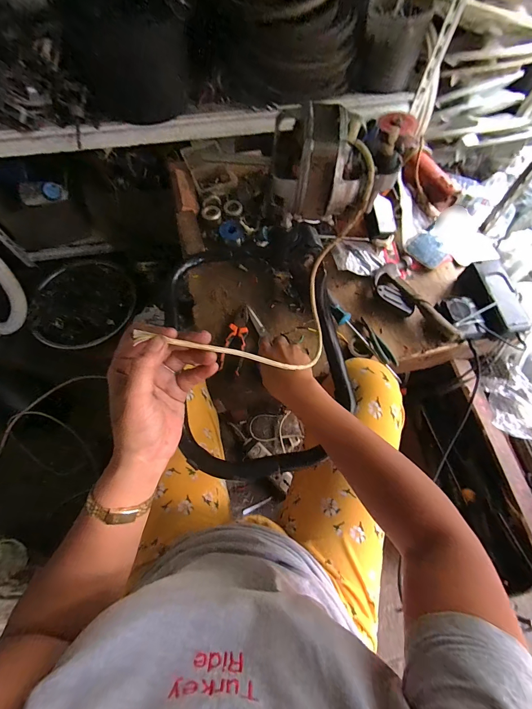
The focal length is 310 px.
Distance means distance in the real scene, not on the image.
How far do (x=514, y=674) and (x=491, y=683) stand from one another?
2.3cm

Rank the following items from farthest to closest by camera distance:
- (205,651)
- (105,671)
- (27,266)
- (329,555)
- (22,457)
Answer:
(27,266) > (22,457) > (329,555) > (205,651) > (105,671)

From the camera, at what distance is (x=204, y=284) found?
0.653 m

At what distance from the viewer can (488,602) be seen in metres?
0.262

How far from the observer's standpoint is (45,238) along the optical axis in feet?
3.213

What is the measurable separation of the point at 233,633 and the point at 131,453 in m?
0.161

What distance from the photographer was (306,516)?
487 millimetres

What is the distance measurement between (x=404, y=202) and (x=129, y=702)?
33.88 inches

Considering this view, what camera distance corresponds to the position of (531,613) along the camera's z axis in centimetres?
70.6

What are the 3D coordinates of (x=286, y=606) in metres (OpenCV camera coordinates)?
(0.017, 0.211, 0.264)

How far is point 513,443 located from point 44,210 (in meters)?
1.356

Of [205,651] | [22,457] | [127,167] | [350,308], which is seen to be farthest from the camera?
[127,167]

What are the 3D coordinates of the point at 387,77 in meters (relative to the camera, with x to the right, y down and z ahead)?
(0.283, -0.645, 0.733)

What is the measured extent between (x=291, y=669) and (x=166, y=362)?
25.3 centimetres

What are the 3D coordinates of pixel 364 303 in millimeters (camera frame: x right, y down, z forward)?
(202, -104, 644)

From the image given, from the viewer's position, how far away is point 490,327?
57.9cm

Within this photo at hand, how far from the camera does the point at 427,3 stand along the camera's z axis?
65.5 cm

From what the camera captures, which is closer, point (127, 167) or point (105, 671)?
point (105, 671)

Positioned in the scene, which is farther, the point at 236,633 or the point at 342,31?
the point at 342,31

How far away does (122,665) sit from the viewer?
0.706 feet

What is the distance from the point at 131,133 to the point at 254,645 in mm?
921

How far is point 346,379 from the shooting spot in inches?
19.20

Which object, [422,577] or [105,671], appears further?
[422,577]
